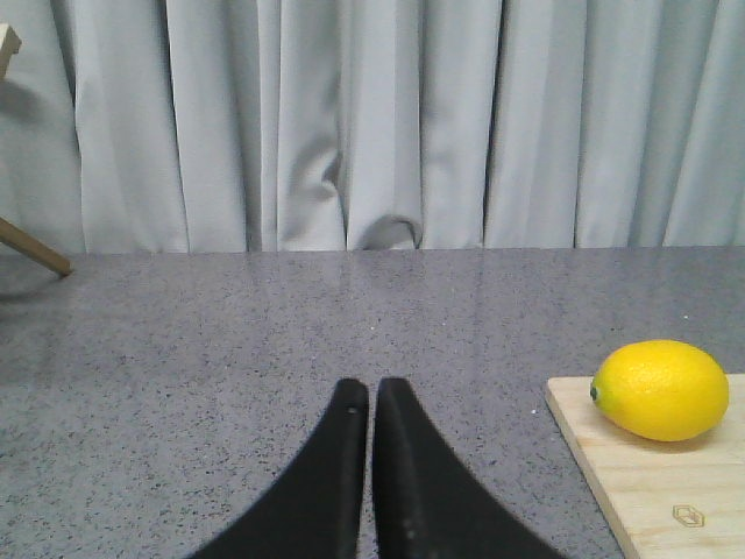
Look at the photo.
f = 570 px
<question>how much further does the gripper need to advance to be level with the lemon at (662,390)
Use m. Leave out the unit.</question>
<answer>0.212</answer>
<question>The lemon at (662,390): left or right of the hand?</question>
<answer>right</answer>
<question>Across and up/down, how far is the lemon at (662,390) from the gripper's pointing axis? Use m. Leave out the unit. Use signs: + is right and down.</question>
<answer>[0.186, 0.135]</answer>
